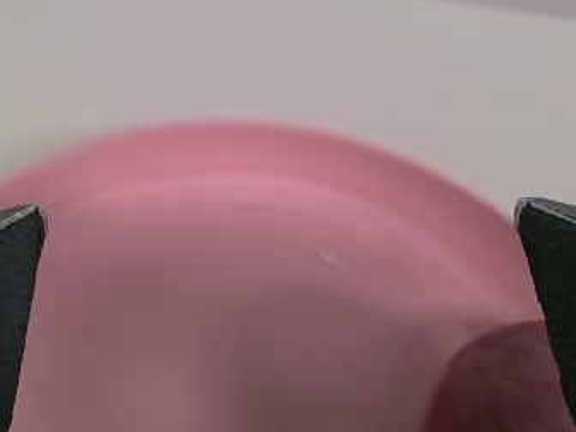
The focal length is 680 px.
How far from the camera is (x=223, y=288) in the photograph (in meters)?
0.195

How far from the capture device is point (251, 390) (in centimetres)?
17.3

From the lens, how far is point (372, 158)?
0.221 metres

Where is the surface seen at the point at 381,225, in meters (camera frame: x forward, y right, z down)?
(0.215, 0.028, 0.003)

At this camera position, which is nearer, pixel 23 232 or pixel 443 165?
pixel 23 232

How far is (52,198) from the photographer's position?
198 millimetres

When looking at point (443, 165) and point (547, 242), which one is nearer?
point (547, 242)

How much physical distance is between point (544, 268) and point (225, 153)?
14.0 cm

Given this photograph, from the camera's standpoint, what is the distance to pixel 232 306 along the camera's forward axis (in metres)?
0.191

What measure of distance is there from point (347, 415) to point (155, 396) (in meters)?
0.047

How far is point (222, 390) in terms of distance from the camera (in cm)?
17.1

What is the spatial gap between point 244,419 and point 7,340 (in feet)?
0.311

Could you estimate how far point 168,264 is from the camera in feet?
0.644

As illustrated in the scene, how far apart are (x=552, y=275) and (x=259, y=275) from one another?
113mm

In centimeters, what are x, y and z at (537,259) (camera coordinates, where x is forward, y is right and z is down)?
(10.1, 3.5, 0.6)

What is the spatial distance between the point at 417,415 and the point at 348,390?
0.69 inches

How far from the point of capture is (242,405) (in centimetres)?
17.0

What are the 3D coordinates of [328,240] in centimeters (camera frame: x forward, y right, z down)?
(21.1, 1.2, 0.7)

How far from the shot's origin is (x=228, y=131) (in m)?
0.226
